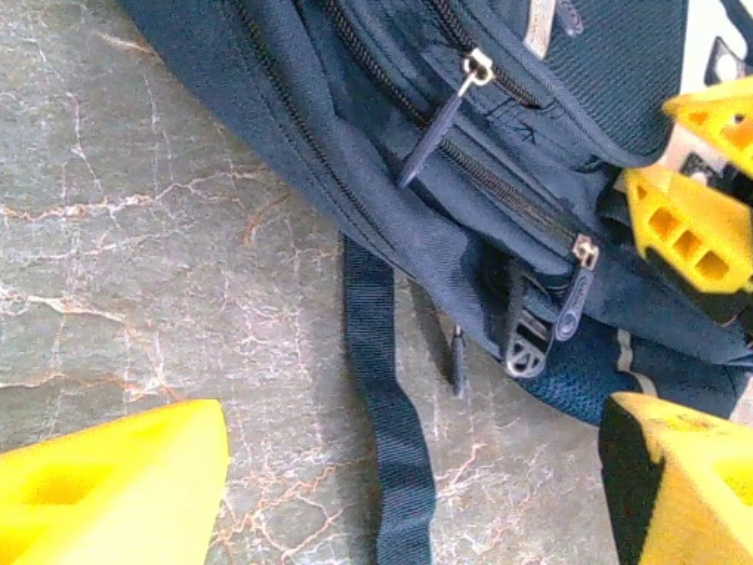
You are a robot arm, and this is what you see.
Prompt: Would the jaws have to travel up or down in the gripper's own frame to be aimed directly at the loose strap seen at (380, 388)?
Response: Shift down.

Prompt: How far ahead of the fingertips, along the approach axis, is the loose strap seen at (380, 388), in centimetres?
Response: 9.7 centimetres or so.

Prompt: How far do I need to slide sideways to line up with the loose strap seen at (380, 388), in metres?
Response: About 0.011 metres left.

